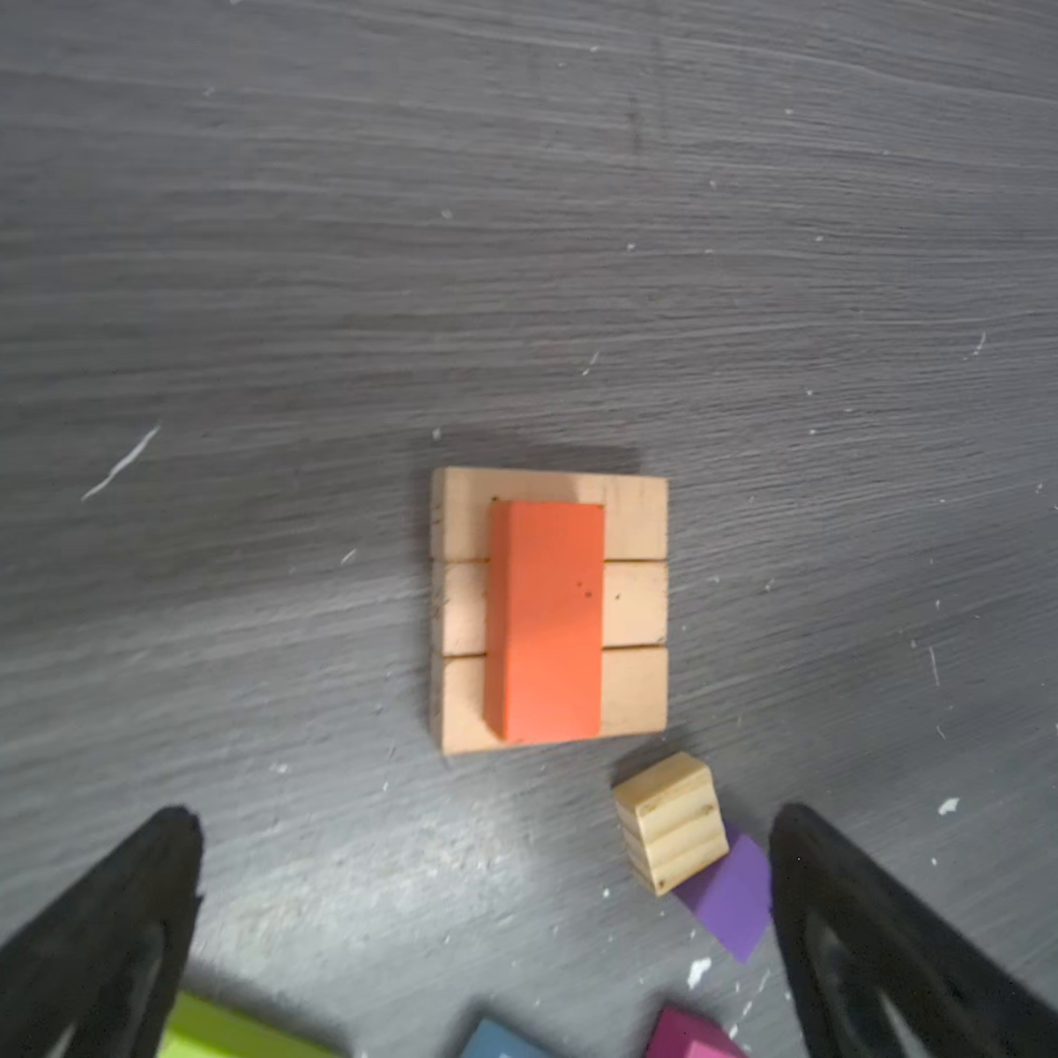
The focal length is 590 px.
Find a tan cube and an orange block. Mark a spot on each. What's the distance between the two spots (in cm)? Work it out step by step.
Tan cube: pixel (664, 802), depth: about 18.8 cm
Orange block: pixel (547, 538), depth: about 15.8 cm
Difference across the image: about 9.0 cm
Depth difference = 18.8 - 15.8 = 3.0 cm
Distance = sqrt(difference across the image^2 + depth difference^2) = sqrt(9.0^2 + 3.0^2) = 9.5 cm
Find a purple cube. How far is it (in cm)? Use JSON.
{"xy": [729, 890], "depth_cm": 19.4}
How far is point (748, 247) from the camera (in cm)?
22.4
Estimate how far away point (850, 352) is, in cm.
24.2
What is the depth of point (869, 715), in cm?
23.9
